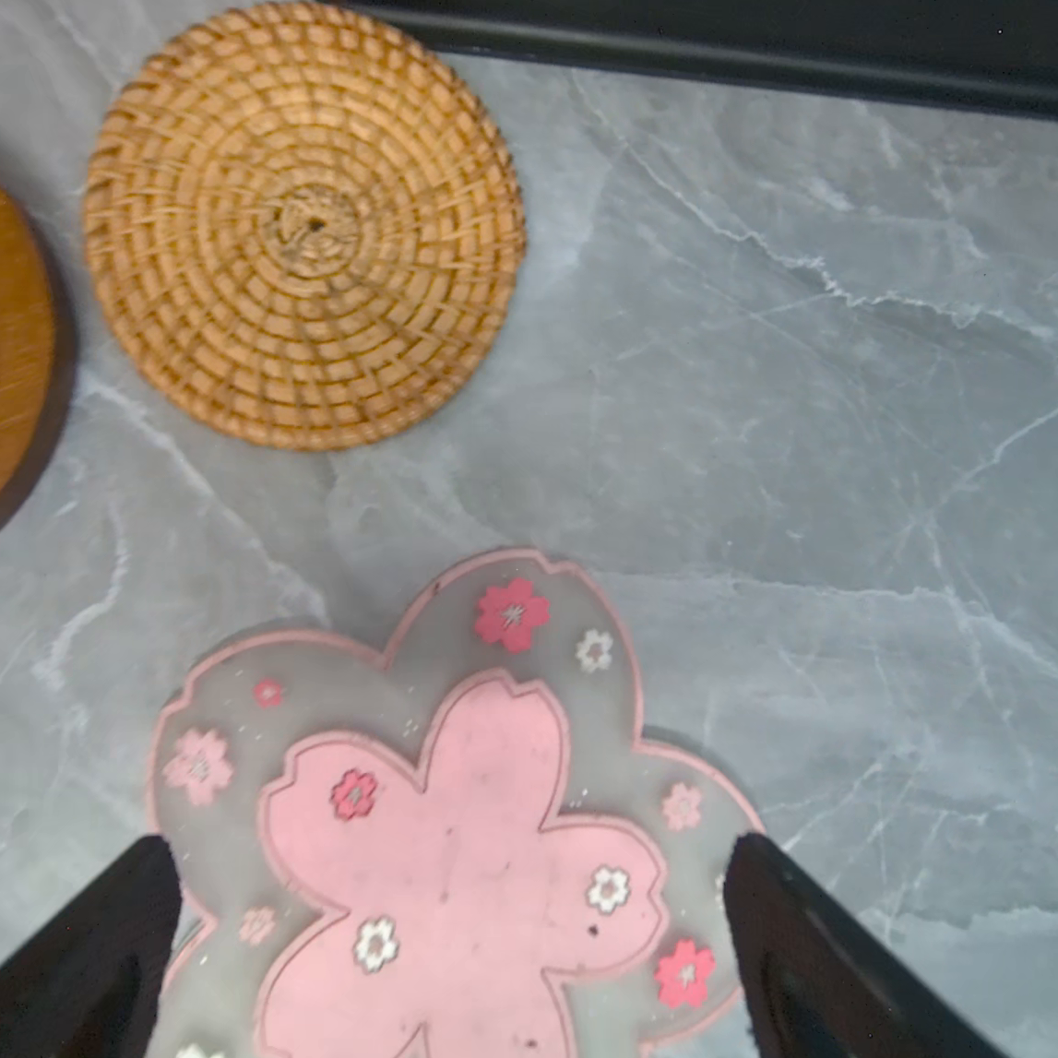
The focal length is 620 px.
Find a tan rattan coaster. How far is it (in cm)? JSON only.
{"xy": [308, 227], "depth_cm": 15.6}
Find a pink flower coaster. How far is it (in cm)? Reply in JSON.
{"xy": [449, 849], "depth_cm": 15.0}
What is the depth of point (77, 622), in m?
0.145
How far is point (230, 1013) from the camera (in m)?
0.141
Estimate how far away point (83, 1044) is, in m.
0.078
